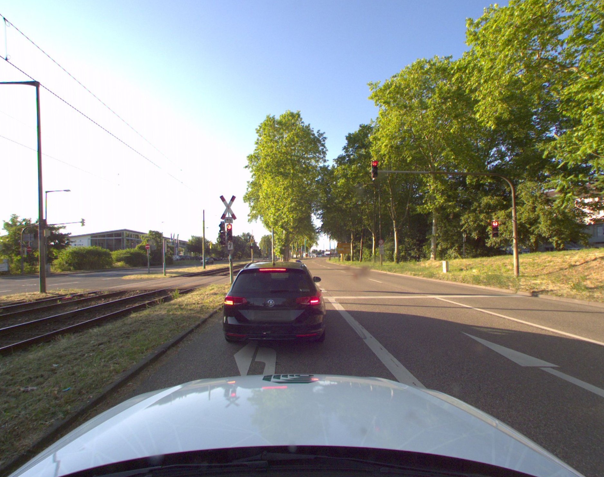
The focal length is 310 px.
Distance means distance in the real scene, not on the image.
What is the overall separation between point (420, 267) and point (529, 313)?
61.8ft

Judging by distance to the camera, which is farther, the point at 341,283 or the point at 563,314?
the point at 341,283

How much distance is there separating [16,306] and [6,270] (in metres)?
29.9

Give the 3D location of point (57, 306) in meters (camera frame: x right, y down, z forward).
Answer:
(-8.65, 2.39, 10.44)

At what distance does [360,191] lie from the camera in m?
45.8

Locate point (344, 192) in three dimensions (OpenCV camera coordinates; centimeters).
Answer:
(633, -693, 4908)

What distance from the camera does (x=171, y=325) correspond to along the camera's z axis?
6.32 m

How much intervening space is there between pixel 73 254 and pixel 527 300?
53239 millimetres

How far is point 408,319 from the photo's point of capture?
7.66 meters

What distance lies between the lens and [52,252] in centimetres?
4031

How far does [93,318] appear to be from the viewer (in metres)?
8.60

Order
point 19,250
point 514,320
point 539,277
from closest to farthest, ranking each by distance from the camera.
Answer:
1. point 514,320
2. point 539,277
3. point 19,250

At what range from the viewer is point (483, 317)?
7826 mm

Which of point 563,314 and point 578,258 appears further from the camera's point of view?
point 578,258

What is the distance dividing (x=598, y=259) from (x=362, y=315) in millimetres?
13648

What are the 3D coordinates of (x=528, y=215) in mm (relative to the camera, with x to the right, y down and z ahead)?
(17591, -1720, 25653)

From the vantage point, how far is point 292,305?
476 centimetres

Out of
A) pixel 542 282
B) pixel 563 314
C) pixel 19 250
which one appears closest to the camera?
pixel 563 314

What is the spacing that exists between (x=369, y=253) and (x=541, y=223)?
161 feet

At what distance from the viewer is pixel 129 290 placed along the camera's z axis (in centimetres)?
1509

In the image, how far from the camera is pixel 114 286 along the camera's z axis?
18.7 m

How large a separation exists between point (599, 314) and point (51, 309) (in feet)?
52.8

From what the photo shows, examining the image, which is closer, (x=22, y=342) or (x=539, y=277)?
(x=22, y=342)
